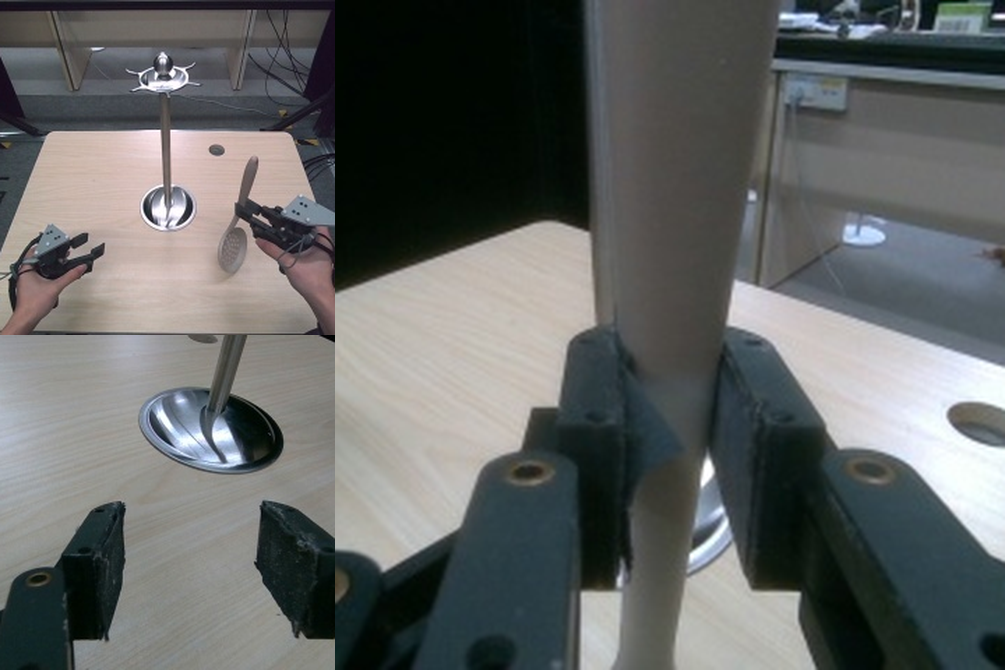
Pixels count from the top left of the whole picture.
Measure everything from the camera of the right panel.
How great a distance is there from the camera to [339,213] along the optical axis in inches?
42.11

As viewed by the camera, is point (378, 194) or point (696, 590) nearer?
point (696, 590)

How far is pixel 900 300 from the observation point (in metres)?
1.957

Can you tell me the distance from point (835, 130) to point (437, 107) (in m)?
1.032

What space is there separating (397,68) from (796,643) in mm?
1177

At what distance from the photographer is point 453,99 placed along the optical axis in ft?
3.992

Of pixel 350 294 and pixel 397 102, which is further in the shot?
pixel 397 102

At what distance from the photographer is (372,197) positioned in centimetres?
111.9

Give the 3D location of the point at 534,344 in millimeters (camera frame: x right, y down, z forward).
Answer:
(-115, 8, 505)

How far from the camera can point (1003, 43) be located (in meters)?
1.453

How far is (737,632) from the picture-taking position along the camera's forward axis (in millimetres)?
289

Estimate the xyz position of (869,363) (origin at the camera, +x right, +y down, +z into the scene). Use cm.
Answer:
(15.4, 2.3, 49.0)

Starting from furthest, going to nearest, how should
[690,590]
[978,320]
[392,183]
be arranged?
[978,320], [392,183], [690,590]

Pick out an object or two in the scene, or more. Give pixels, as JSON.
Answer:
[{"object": "spoon", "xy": [676, 280]}]

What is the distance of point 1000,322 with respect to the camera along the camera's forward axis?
1.836 m

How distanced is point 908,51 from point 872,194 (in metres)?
0.353

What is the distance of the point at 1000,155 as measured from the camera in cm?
145.4

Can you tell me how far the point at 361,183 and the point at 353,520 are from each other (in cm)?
94.5
